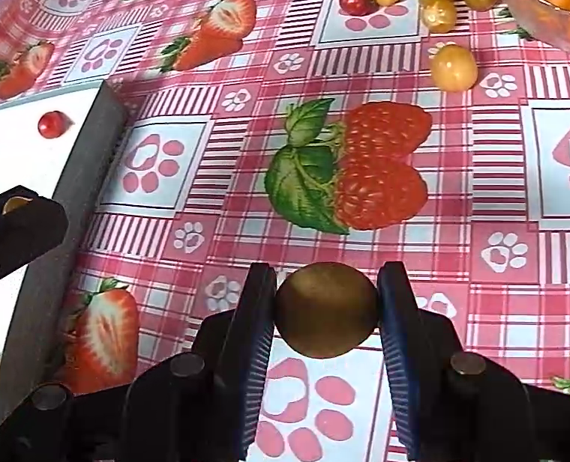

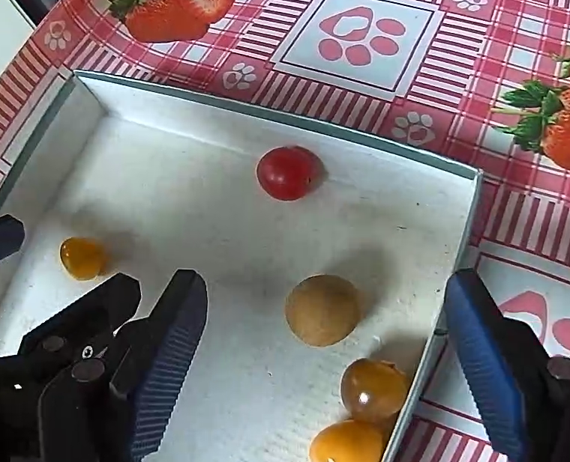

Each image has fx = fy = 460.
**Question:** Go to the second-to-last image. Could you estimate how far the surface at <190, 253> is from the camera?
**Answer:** about 239 millimetres

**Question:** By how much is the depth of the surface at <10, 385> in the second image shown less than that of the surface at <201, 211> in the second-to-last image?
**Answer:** 137 millimetres

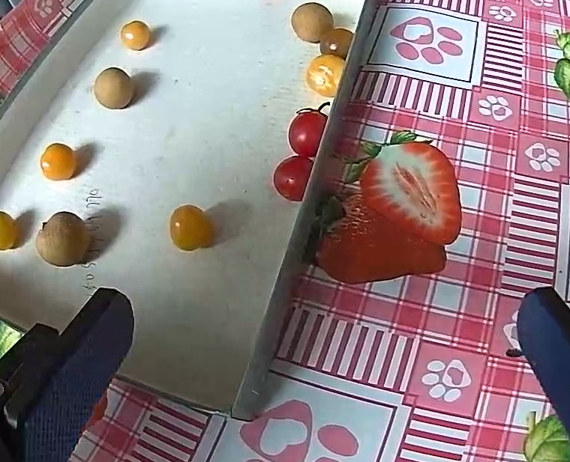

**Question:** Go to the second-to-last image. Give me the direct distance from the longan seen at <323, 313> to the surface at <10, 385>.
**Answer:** about 104 millimetres

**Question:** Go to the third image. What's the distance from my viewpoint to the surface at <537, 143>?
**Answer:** about 217 millimetres

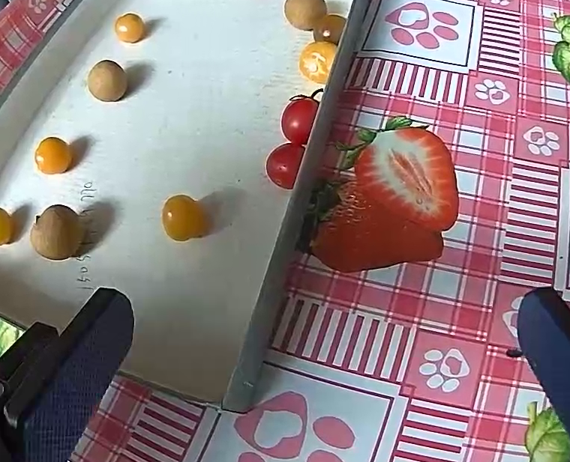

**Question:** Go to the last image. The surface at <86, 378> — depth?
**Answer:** about 86 millimetres

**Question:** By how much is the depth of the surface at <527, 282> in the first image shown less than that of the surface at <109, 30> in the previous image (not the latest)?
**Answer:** 146 millimetres

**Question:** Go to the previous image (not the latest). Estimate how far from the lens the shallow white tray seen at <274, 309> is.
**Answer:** about 172 millimetres

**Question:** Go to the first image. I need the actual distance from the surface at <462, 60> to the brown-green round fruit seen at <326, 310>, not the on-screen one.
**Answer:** about 164 millimetres

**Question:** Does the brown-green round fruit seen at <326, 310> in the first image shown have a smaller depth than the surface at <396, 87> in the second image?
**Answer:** yes

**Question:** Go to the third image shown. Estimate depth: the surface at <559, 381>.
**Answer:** about 80 millimetres

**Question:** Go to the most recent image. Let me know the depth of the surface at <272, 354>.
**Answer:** about 188 millimetres

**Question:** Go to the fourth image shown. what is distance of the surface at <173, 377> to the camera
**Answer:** about 187 millimetres

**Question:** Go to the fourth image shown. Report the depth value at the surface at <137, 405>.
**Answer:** about 185 millimetres

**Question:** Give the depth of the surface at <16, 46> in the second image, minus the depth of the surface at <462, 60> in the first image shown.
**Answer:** 839 millimetres

